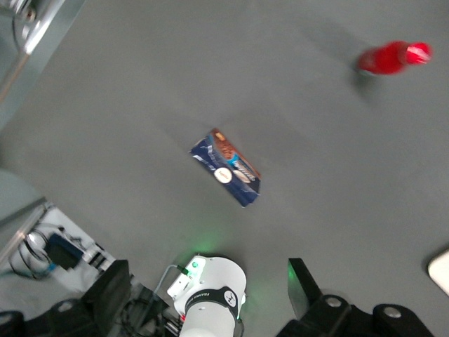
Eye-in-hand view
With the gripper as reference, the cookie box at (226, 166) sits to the right.
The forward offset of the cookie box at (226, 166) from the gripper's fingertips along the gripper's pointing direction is 12.0 inches.
